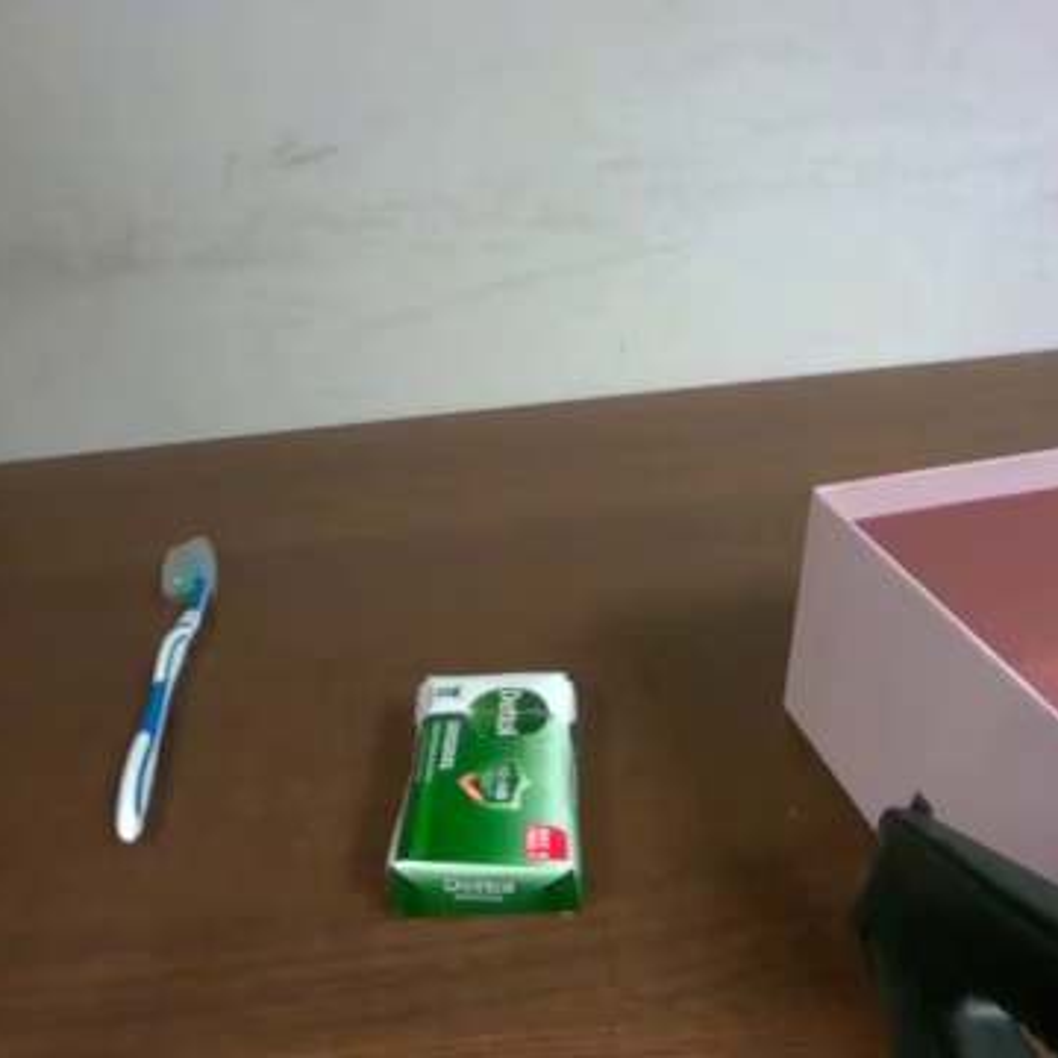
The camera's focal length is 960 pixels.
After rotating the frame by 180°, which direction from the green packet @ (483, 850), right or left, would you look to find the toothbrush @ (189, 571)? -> right
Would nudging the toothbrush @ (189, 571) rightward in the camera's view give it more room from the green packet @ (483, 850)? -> no
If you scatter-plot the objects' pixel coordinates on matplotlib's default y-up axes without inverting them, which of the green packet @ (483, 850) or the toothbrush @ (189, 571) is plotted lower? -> the toothbrush
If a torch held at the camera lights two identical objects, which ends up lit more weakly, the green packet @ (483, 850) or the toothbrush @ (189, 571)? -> the toothbrush
